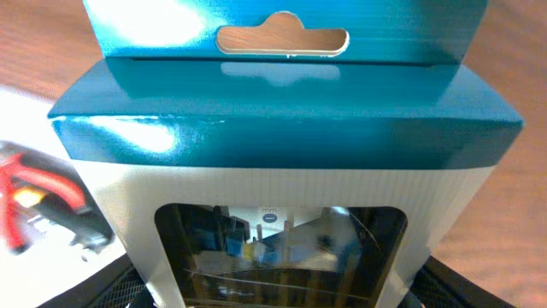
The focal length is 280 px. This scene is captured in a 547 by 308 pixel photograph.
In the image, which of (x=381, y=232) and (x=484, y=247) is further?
(x=484, y=247)

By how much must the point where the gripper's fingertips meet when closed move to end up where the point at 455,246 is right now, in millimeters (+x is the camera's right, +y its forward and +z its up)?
(177, 169, -55)

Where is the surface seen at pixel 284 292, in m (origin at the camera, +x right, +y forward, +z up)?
(0.004, 0.079, -0.040)

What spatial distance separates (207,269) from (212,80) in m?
0.050

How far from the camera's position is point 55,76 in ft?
0.792

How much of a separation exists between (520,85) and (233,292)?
0.915ft

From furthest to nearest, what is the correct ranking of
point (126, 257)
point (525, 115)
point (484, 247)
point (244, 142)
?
point (484, 247), point (525, 115), point (126, 257), point (244, 142)

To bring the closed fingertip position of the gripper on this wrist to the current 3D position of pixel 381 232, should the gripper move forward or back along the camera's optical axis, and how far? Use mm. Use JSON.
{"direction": "back", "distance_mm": 33}

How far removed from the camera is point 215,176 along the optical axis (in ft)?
0.160

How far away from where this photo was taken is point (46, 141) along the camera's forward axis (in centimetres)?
25.6

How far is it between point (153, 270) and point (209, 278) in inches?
0.59

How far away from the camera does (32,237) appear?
28.2 cm

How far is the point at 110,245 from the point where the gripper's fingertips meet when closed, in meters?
0.254

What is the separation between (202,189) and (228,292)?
0.043 m

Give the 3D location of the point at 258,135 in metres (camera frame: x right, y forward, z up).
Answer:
(-0.002, 0.044, 0.003)

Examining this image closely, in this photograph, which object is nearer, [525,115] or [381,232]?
[381,232]

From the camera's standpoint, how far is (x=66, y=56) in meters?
0.237

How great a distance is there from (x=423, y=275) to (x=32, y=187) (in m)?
0.337

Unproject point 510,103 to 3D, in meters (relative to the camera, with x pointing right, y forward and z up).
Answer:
(0.201, 0.230, 0.041)

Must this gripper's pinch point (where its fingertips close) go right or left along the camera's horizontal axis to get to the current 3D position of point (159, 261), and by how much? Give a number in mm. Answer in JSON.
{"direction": "left", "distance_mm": 27}

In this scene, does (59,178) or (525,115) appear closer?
(525,115)

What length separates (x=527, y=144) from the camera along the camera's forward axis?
238mm

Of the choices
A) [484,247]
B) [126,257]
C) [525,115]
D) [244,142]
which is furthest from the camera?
[484,247]

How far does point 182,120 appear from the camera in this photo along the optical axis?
1.70 inches

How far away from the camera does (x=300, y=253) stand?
0.236ft

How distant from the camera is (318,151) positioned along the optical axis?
4.6 centimetres
